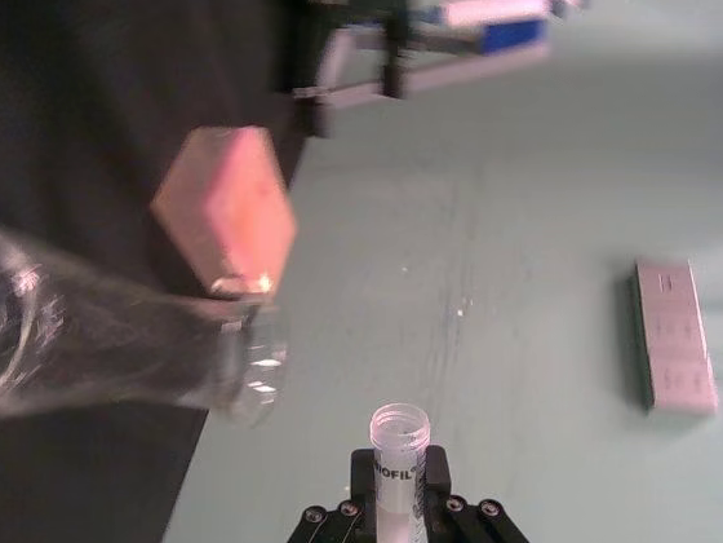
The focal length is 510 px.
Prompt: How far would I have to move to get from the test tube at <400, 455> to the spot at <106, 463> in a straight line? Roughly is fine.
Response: 255 millimeters

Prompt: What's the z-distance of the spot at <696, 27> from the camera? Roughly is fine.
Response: 1198 millimeters

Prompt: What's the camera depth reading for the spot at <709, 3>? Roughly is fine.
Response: 1249 millimeters

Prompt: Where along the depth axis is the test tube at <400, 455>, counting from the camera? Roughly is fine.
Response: 143 millimeters

